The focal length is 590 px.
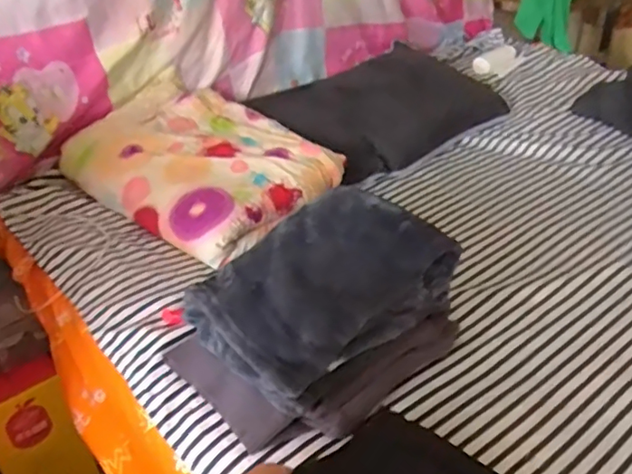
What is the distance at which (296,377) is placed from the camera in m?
0.67

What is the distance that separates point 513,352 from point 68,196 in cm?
84.0

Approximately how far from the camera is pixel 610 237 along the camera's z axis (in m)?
1.07

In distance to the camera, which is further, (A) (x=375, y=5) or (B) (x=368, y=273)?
(A) (x=375, y=5)

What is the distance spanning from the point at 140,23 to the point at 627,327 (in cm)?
105.0

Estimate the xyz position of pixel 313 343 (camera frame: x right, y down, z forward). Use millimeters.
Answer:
(-3, 123, 680)

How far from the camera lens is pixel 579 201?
1.18 m

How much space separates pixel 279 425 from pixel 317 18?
109.5cm

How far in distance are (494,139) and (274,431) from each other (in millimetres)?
937

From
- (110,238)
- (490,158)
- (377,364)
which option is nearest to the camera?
(377,364)

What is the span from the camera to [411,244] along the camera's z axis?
2.496 feet

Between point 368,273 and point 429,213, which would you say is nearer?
point 368,273

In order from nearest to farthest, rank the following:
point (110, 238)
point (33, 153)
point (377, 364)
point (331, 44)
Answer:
point (377, 364)
point (110, 238)
point (33, 153)
point (331, 44)

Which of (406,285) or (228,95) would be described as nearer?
(406,285)

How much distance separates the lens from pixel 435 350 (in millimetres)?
828

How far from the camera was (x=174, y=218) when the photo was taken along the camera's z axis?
100.7 centimetres

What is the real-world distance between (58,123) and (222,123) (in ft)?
1.05

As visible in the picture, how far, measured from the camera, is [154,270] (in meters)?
0.97

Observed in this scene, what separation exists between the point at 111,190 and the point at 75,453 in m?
0.48

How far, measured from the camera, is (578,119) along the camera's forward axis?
139.5cm

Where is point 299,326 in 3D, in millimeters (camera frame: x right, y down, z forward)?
(-20, 105, 693)

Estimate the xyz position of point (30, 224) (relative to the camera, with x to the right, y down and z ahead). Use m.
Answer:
(-0.512, -0.022, 1.054)

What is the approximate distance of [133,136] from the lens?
1152mm
